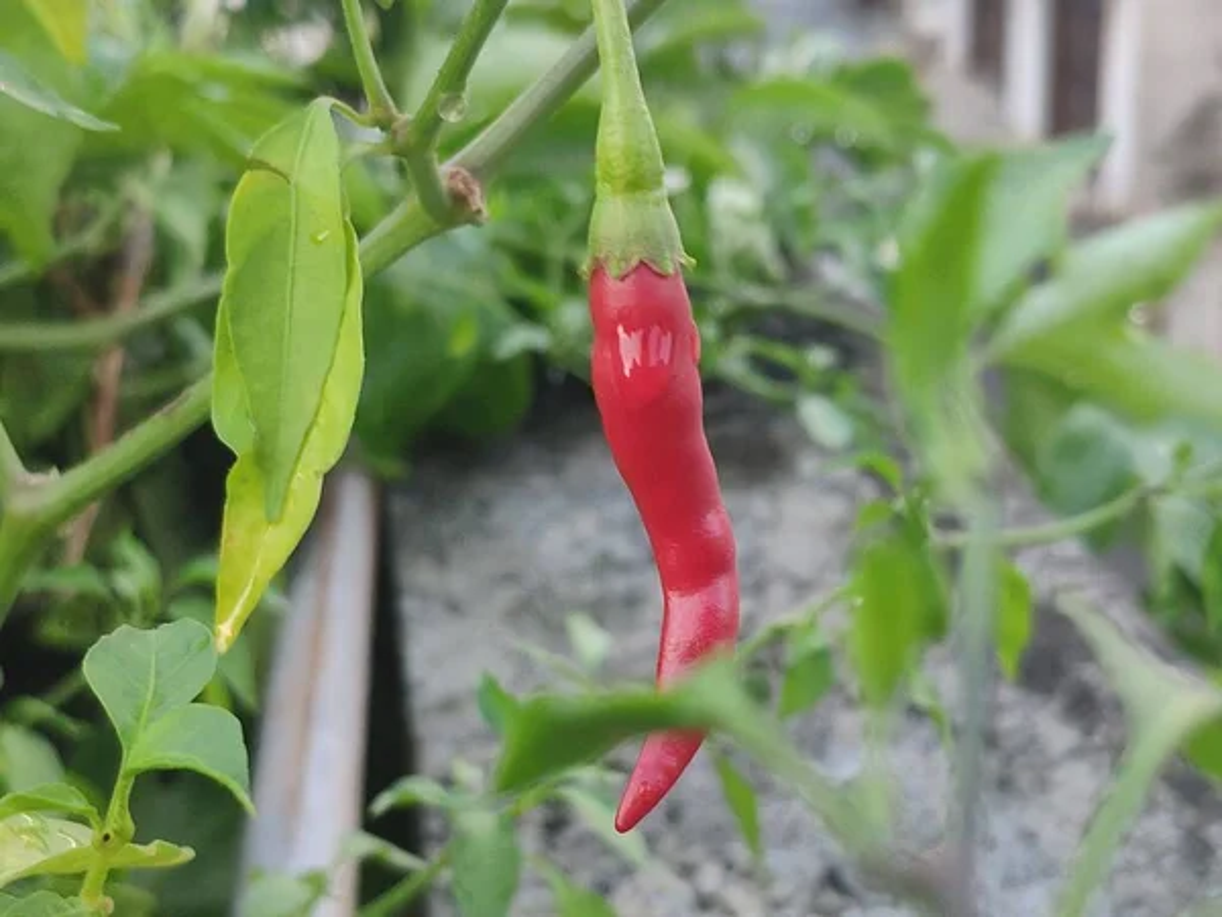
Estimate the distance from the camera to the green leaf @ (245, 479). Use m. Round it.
around 0.17 m

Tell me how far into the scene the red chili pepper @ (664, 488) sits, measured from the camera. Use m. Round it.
around 0.18 m

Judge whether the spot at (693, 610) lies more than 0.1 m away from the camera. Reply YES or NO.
YES

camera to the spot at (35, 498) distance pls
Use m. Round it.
around 0.18 m

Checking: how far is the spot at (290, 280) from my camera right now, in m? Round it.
around 0.16 m

